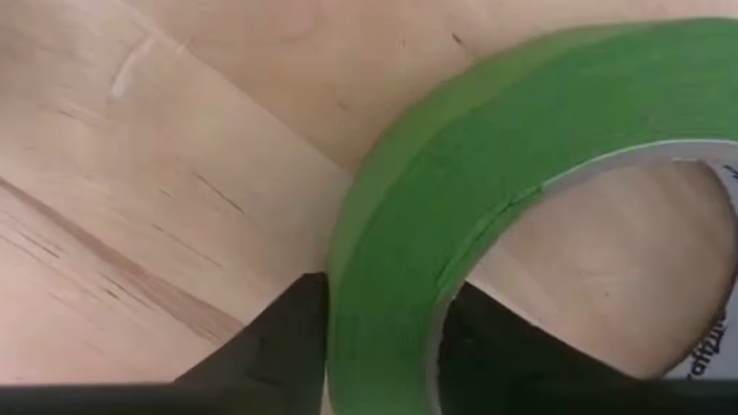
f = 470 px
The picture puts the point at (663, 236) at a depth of 4.5 inches.
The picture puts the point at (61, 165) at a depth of 3.7 inches.
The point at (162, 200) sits 3.9 inches from the camera.
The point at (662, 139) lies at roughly 3.2 inches from the camera.
